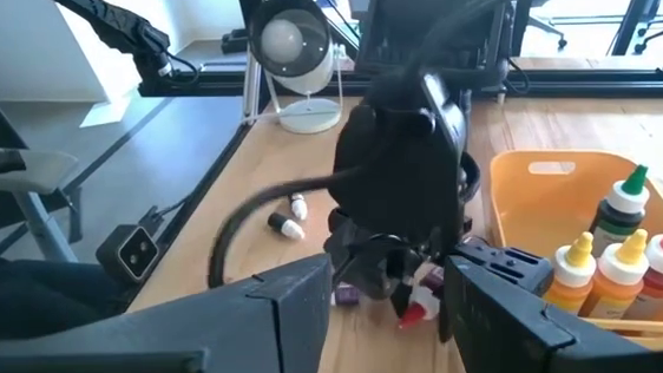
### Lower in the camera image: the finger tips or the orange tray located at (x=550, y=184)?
In the camera image, the finger tips appear lower than the orange tray located at (x=550, y=184).

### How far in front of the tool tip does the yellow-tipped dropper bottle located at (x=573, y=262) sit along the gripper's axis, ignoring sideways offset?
0.141 m along the approach axis.

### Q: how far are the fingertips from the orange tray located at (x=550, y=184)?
approx 0.380 m

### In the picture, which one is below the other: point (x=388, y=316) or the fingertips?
Point (x=388, y=316) appears below the fingertips in the picture.

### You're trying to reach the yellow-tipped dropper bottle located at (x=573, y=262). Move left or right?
Hmm, right.

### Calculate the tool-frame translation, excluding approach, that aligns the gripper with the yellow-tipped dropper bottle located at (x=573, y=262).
The gripper should go 0.141 m to the right and 0.077 m down.

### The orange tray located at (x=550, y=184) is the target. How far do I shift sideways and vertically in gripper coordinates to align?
The in-plane displacement from the gripper axis to the orange tray located at (x=550, y=184) amounts to 0.204 m to the right and 0.074 m down.

